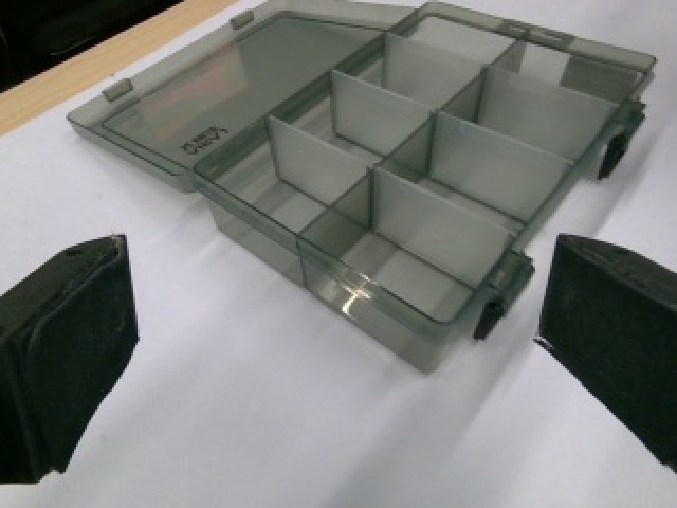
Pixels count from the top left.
For this image, is the camera closer to the point at 570,259 or not, when compared with the point at 30,115? -> Yes
How far is the point at 115,168 from me, looking through this camera? Measure in cm. -> Around 26.5 cm
State how much farther from the camera the point at 70,178 is than the point at 504,356. Measure in cm. -> Around 7.5 cm
Calculate the distance from the point at 570,259 to the point at 22,219. Measure in cm. -> Around 26.6 cm
